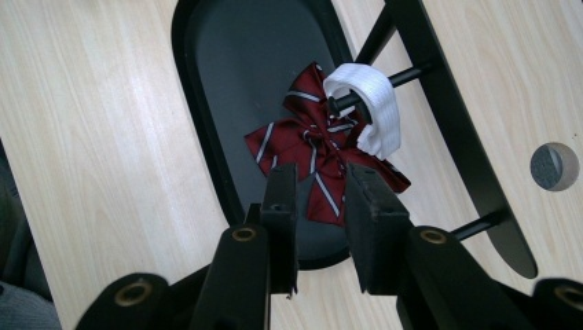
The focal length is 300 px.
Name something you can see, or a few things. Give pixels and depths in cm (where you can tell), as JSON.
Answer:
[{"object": "black rack", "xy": [451, 109], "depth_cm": 11.4}, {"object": "striped red bow tie", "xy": [316, 160]}]

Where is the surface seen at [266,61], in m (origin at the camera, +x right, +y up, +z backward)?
(-0.025, 0.104, -0.301)

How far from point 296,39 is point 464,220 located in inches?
9.83

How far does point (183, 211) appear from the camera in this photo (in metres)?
0.299

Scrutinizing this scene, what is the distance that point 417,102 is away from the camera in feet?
0.997

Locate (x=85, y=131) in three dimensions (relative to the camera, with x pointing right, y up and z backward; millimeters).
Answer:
(-208, 34, -300)

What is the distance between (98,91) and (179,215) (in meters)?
0.151

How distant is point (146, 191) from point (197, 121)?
0.286 ft

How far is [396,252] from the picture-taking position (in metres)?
0.074

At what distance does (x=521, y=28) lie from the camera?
0.307m

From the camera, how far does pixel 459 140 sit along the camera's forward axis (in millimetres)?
119

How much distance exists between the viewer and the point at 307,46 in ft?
0.987

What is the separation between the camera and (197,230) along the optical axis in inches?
11.75

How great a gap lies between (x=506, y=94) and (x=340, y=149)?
0.653 ft

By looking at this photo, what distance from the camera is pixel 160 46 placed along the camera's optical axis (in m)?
0.305
